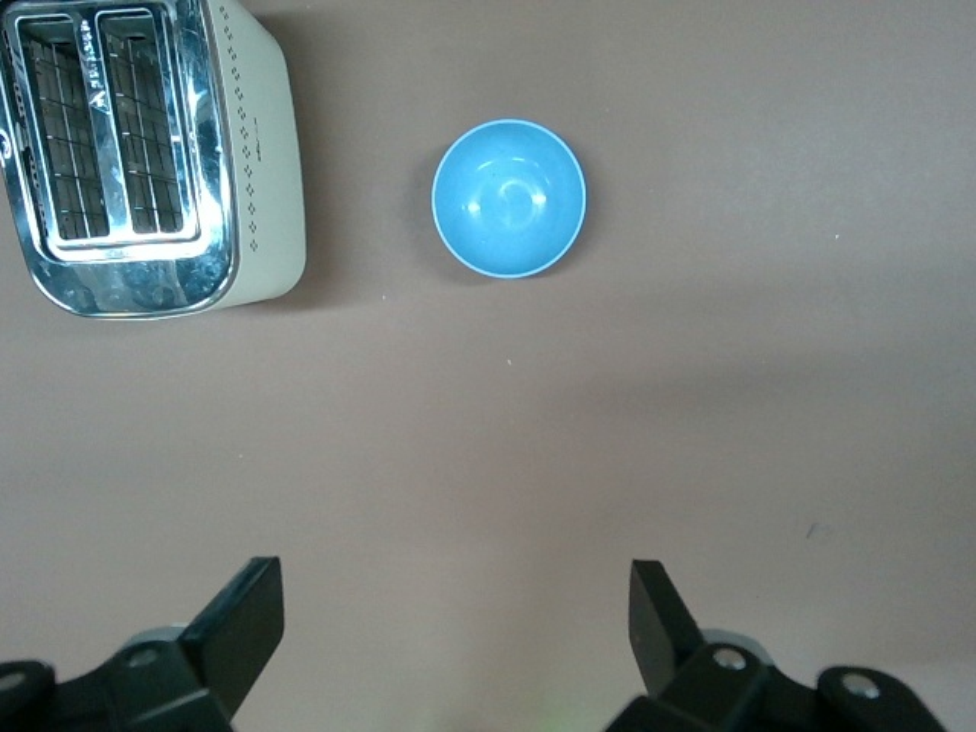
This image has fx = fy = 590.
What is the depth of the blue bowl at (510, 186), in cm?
52.2
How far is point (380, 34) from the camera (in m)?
0.539
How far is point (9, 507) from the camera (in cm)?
62.6
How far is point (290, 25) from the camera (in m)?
0.537
